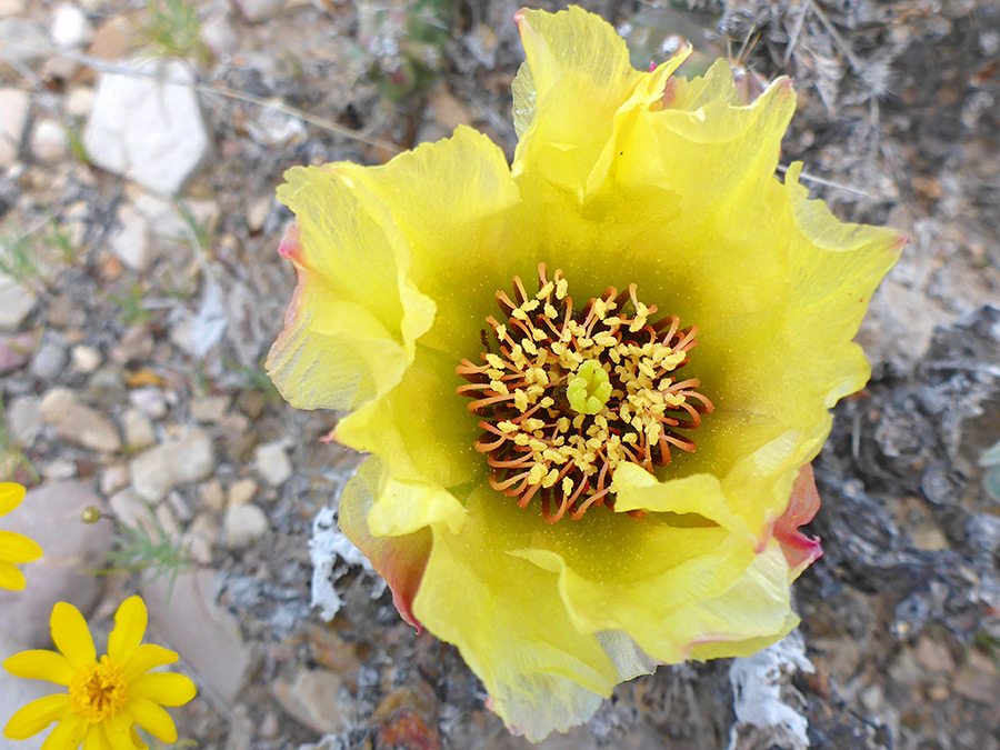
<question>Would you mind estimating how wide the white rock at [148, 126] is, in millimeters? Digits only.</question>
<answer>21</answer>
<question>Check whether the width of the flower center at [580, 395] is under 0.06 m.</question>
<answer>yes</answer>
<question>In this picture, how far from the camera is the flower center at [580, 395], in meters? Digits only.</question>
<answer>0.128</answer>
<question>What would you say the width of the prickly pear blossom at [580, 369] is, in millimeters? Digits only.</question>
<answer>77</answer>
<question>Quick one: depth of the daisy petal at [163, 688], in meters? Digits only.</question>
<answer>0.141</answer>
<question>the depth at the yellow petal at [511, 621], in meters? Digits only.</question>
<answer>0.119</answer>
